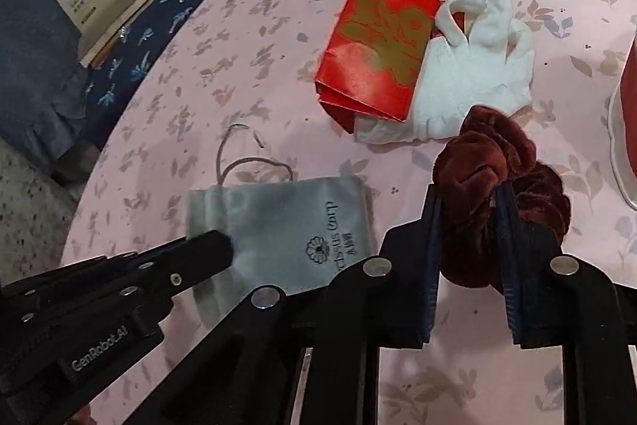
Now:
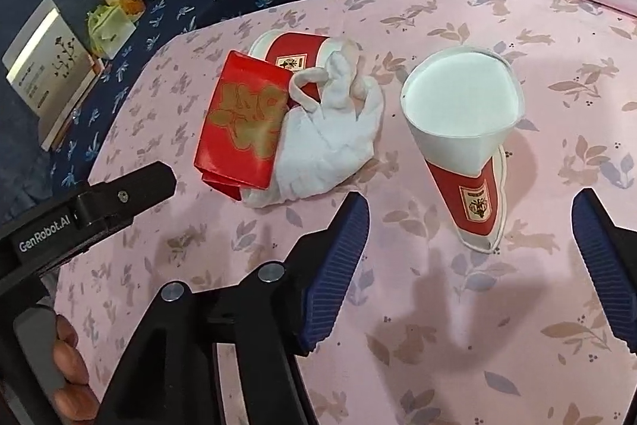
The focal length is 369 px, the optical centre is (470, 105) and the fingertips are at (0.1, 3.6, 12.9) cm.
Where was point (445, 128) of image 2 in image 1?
out of view
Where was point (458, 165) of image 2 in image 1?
out of view
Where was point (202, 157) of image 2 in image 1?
[326, 73]
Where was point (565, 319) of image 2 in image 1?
out of view
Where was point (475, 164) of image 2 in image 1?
out of view
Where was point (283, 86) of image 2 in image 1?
[429, 11]
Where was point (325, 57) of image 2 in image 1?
out of view
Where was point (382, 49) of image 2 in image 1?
out of view
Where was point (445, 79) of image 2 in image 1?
out of view
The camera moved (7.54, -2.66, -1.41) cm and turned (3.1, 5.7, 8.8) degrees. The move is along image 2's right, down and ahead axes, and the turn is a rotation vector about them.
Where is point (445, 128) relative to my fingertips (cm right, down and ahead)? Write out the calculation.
In image 1: out of view, so can't triangulate
Depth ≈ 13.7 cm
Right of the camera = (x − centre x) × depth ÷ focal length = (445 − 470) × 13.7 ÷ 369 = -0.9 cm
Down from the camera = (y − centre y) × depth ÷ focal length = (128 − 105) × 13.7 ÷ 369 = 0.9 cm
Offset = (right, down, depth) − fingertips = (-0.9, 0.9, 13.7) − (0.1, 3.6, 12.9) = (-1.0, -2.7, 0.8) cm
If I closed now, would that point be between the fingertips? no
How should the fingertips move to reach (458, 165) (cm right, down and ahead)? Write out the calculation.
In image 1: out of view, so can't triangulate
Depth ≈ 13.9 cm
Right of the camera = (x − centre x) × depth ÷ focal length = (458 − 470) × 13.9 ÷ 369 = -0.5 cm
Down from the camera = (y − centre y) × depth ÷ focal length = (165 − 105) × 13.9 ÷ 369 = 2.3 cm
Offset = (right, down, depth) − fingertips = (-0.5, 2.3, 13.9) − (0.1, 3.6, 12.9) = (-0.6, -1.3, 1.0) cm
If I closed now, would that point be between the fingertips? maybe
